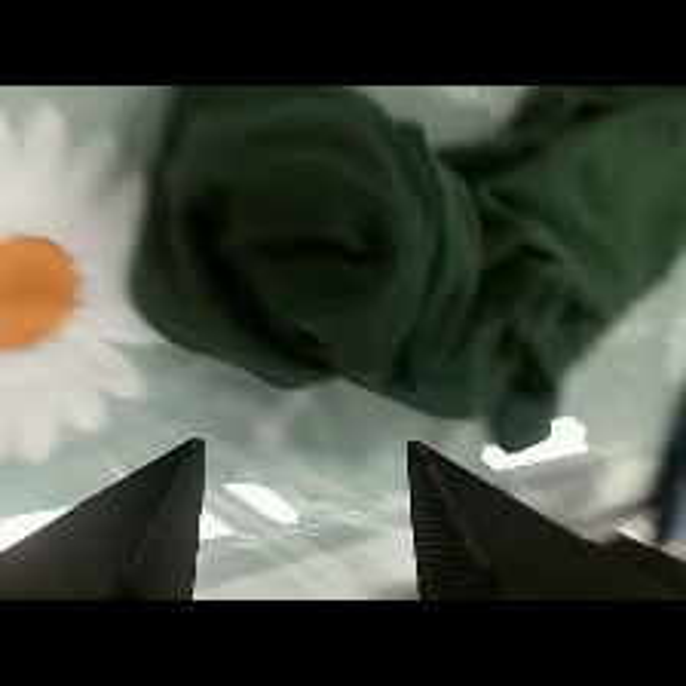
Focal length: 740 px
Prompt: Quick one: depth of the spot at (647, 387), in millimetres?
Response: about 627 mm

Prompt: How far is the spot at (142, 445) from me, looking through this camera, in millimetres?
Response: about 286 mm

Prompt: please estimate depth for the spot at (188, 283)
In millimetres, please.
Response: about 280 mm

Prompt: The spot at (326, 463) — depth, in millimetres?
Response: about 363 mm

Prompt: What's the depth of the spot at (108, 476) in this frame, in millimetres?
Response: about 279 mm

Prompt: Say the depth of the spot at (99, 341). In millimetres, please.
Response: about 264 mm

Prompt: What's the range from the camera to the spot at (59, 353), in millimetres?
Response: about 254 mm

